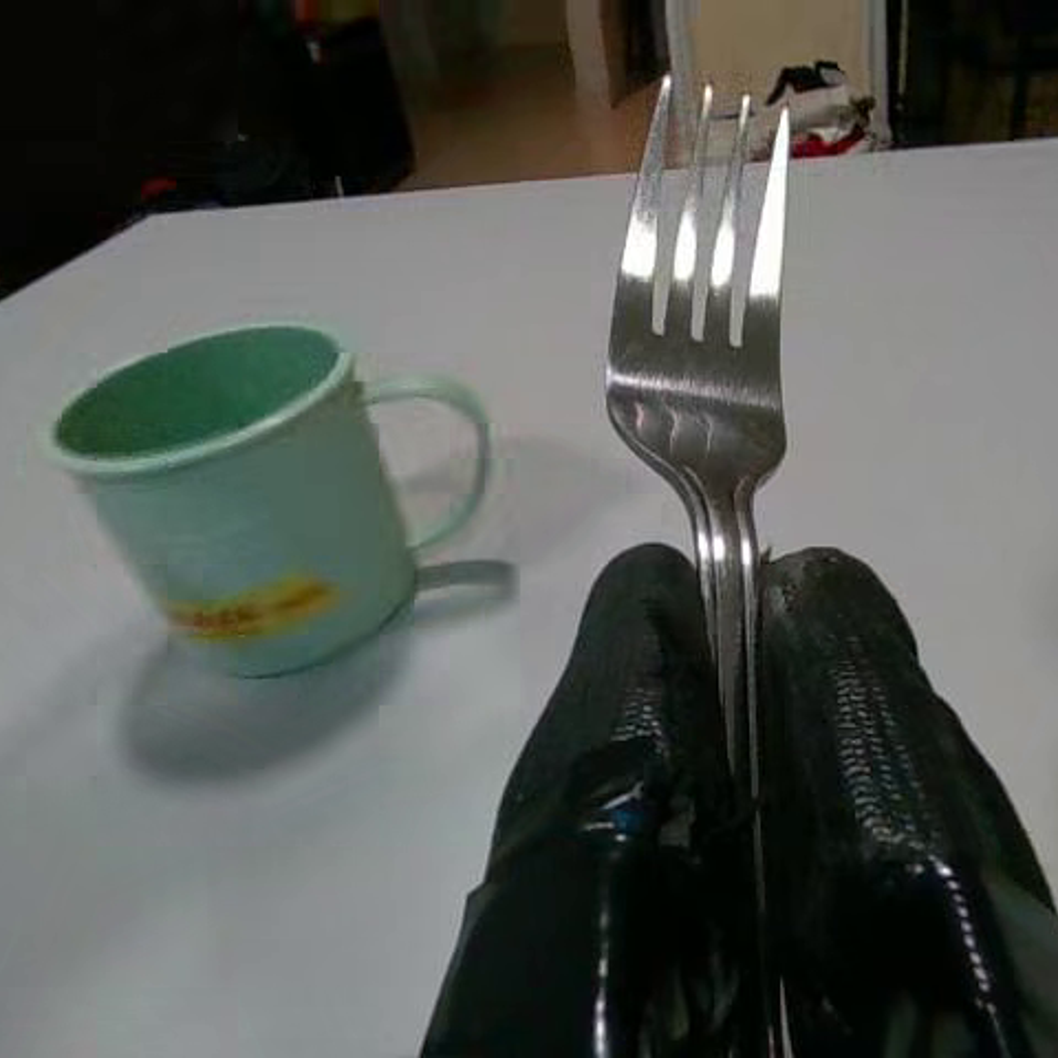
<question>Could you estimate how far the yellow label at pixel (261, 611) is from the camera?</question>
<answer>approx. 246 mm</answer>
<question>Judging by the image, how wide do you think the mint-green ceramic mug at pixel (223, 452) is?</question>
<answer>approx. 95 mm</answer>
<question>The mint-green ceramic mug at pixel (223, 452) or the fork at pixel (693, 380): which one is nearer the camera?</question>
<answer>the fork</answer>
